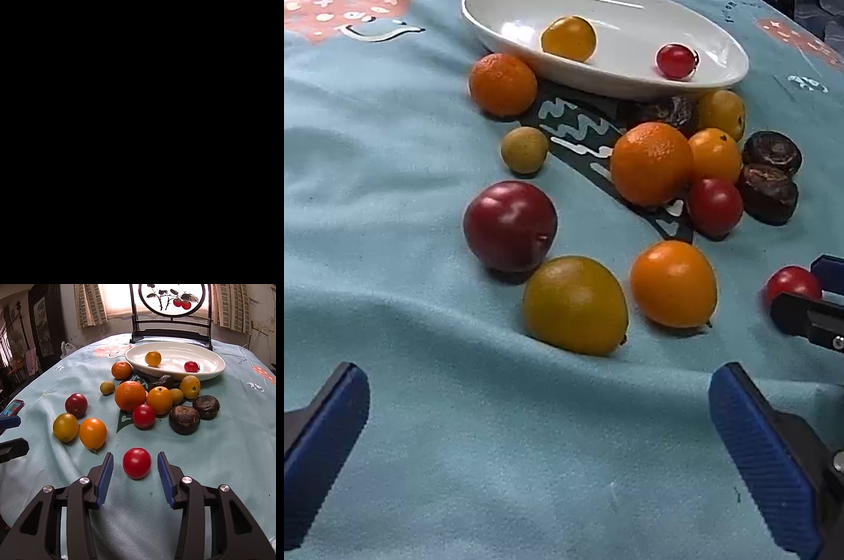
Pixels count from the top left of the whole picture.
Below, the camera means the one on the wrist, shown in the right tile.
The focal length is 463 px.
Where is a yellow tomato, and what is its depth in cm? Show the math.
Location: (575, 305)
Endpoints: (523, 293), (628, 315)
Apparent size = √((628 - 523)² + (315 - 293)²) = 107 px
True size ≈ 4.0 cm
Distance = focal length × true size / apparent size = 463 × 4.0 / 107 = 17.3 cm
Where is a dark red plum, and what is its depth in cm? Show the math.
Location: (511, 226)
Endpoints: (478, 260), (545, 193)
Apparent size = √((545 - 478)² + (260 - 193)²) = 95 px
True size ≈ 4.0 cm
Distance = focal length × true size / apparent size = 463 × 4.0 / 95 = 19.5 cm
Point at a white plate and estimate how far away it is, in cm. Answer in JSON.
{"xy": [717, 59], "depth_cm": 38.7}
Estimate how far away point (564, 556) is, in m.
0.118
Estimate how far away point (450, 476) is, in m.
0.139
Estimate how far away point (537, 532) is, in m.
0.126
